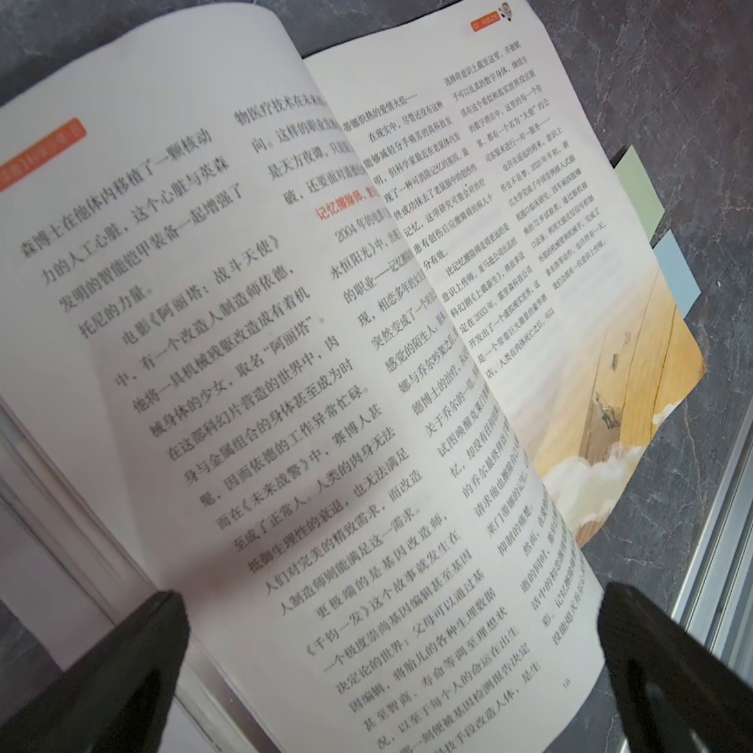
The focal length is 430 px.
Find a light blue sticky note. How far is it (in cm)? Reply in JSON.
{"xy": [667, 250], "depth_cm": 30.9}
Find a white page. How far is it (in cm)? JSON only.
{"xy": [452, 97], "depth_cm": 22.4}
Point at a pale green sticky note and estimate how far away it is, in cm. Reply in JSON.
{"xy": [633, 175], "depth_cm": 29.3}
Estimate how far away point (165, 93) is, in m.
0.131
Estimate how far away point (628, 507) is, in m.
0.262
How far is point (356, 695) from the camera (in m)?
0.150
